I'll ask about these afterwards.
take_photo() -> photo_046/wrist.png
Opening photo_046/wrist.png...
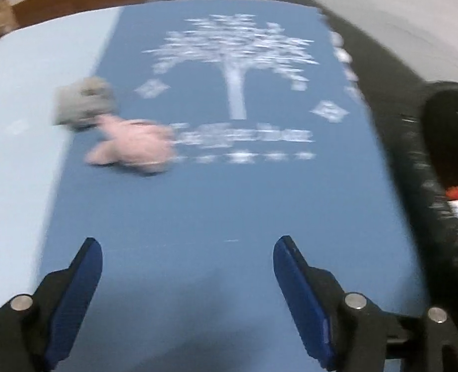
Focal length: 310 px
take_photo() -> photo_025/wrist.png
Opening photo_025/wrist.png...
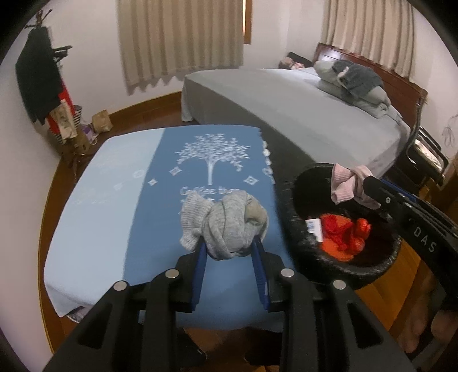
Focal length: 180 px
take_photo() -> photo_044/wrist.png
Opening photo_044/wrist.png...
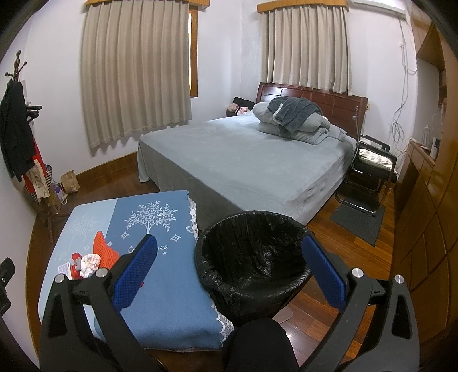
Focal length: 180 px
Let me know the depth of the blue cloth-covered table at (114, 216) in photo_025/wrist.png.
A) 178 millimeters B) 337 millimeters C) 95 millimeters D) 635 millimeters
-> B
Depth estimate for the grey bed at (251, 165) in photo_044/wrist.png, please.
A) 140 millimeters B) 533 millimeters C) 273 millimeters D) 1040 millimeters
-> D
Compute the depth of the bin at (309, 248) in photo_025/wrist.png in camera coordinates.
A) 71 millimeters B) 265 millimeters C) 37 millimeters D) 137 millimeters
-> B
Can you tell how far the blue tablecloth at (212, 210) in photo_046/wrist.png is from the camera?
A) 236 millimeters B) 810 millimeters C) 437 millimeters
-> A
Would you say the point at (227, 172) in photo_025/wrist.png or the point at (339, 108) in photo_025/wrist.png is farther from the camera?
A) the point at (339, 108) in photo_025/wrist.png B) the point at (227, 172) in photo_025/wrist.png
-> A
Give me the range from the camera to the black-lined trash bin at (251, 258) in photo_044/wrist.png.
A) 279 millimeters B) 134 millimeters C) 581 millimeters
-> C
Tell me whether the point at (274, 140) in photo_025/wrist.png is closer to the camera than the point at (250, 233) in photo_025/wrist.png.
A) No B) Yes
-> A
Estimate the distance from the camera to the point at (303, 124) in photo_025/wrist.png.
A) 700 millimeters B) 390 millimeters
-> A
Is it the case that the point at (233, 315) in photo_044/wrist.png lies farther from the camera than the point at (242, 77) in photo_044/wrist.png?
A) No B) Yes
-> A
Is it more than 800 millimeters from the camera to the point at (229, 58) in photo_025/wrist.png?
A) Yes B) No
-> A
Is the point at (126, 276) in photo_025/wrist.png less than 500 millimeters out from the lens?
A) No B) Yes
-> B
